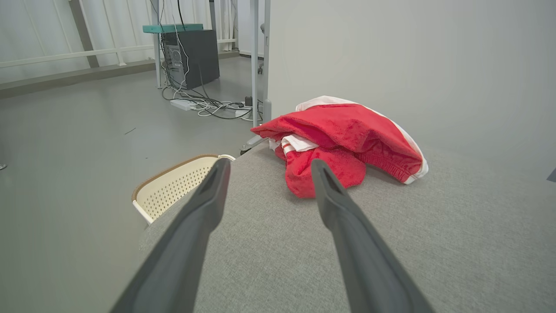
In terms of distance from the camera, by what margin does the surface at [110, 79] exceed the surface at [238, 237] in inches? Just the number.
71.8
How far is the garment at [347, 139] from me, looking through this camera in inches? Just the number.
10.5
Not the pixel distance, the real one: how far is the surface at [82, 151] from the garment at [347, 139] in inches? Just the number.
50.9
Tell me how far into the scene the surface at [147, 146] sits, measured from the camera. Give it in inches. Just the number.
41.5
